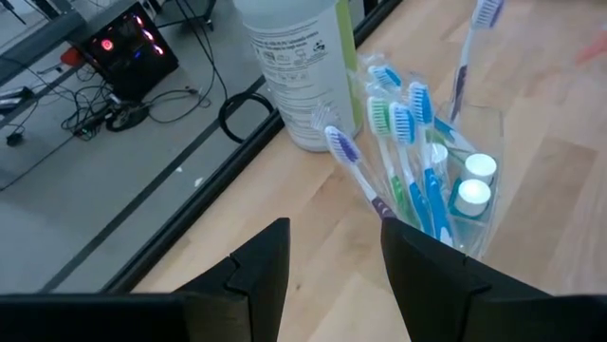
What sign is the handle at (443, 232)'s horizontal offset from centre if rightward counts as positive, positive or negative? positive
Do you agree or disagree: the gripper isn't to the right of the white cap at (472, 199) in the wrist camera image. agree
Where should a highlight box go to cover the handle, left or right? right
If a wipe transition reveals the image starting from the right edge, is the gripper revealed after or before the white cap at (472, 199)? after
